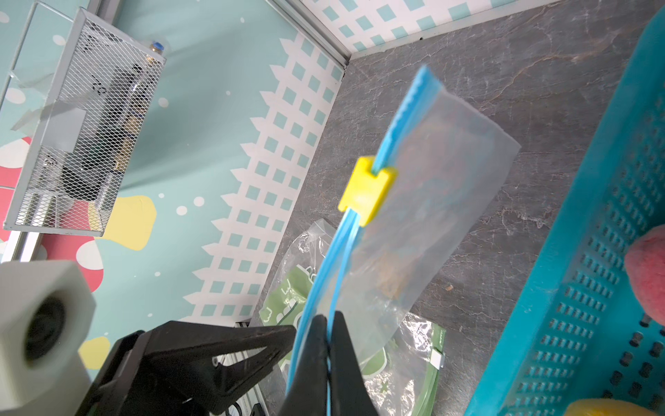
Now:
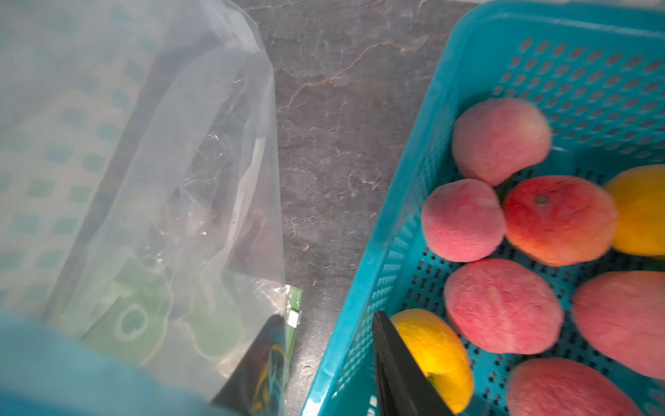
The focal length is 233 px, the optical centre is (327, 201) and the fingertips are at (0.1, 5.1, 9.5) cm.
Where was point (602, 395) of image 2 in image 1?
out of view
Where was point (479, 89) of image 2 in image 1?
out of view
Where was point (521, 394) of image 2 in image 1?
out of view
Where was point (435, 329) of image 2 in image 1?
out of view
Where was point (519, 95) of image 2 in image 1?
out of view
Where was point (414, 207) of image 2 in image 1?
[609, 250]
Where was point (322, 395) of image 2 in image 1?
out of view
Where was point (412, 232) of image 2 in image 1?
[612, 288]
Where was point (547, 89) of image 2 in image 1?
out of view
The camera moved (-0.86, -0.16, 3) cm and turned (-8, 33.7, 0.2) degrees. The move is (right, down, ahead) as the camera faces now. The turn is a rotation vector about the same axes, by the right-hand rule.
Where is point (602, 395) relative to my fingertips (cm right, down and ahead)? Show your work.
Same point in image 1: out of view, so can't triangulate
Estimated depth ≈ 15.6 cm
Right of the camera ≈ 18.5 cm
Down from the camera ≈ 12.1 cm
From the fingertips = (right, down, depth) - fingertips = (18.5, 12.1, 15.6) - (0.1, 5.1, 9.5) = (18.4, 7.0, 6.1) cm
Is that point where the fingertips would close? no
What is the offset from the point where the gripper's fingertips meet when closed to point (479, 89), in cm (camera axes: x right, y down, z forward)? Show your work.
Same point in image 1: out of view, so can't triangulate
Estimated depth ≈ 21.1 cm
Right of the camera ≈ 13.9 cm
Down from the camera ≈ -9.4 cm
From the fingertips = (right, down, depth) - fingertips = (13.9, -9.4, 21.1) - (0.1, 5.1, 9.5) = (13.8, -14.5, 11.6) cm
Is that point where the fingertips would close? no
